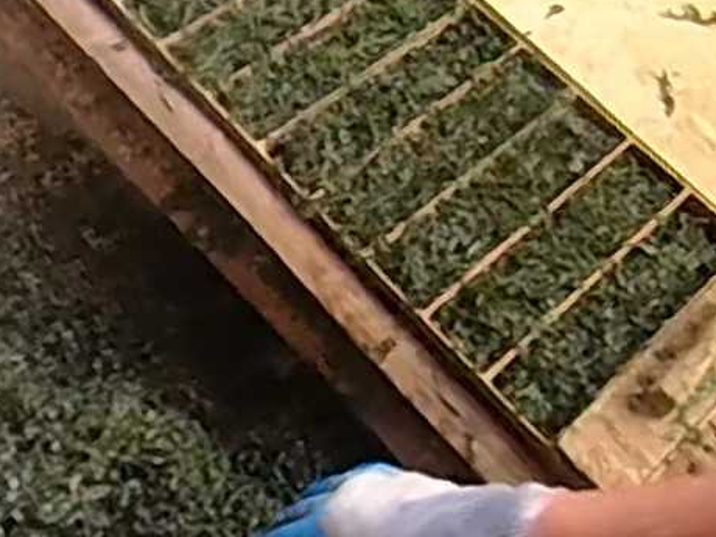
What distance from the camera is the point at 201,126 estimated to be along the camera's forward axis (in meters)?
0.787

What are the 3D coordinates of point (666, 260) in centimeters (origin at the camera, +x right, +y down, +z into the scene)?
(22.9, -0.6, 76.9)

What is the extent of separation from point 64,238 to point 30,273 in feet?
0.128

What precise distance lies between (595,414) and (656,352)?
6.9 centimetres

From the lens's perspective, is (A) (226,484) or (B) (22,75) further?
(B) (22,75)

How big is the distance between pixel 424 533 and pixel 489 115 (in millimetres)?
381

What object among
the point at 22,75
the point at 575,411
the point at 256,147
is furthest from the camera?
the point at 22,75

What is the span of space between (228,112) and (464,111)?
18.3 centimetres

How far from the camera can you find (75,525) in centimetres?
67.1

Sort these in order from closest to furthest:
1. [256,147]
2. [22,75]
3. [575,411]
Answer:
[575,411], [256,147], [22,75]

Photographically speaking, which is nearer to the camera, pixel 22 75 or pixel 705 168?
pixel 705 168

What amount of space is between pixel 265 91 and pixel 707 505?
46.9 centimetres

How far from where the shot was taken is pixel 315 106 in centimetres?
79.8

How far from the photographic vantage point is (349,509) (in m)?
0.557

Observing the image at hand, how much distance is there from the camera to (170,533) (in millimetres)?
709

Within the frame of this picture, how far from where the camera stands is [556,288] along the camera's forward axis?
2.456 feet

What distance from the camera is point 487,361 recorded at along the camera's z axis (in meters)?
0.719

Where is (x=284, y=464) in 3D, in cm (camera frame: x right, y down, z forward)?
(-5.1, 13.5, 76.2)

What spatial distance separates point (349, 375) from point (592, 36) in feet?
1.125

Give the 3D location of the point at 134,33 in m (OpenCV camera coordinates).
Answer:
(-0.177, -0.186, 0.827)

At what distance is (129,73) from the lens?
81.0 cm

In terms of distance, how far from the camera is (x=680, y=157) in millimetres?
800
